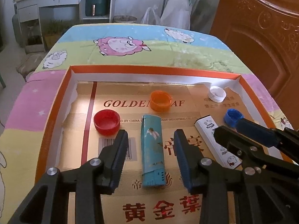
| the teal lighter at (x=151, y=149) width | 2.2 centimetres |
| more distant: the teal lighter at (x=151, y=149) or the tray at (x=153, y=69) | the tray |
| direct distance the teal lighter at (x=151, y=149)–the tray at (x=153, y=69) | 12.0 centimetres |
